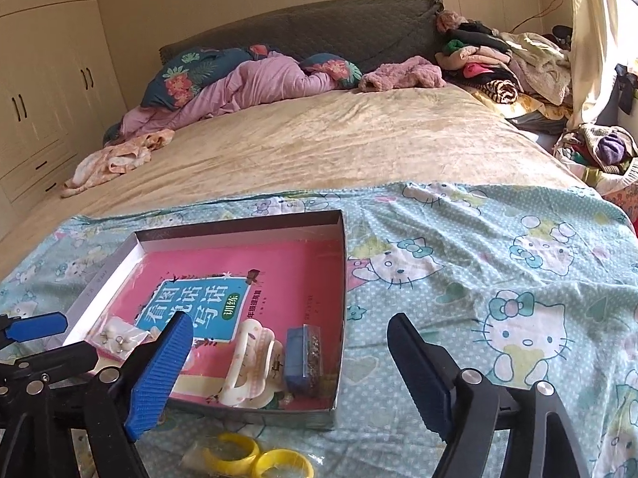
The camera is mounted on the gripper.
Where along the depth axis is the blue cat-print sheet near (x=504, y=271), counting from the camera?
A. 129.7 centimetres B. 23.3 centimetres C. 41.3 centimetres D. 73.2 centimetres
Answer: B
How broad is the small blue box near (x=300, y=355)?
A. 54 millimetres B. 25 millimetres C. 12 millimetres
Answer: B
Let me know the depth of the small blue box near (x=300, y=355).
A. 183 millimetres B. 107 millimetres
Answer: A
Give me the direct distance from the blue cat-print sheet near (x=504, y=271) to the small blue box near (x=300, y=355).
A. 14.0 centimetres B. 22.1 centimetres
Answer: B
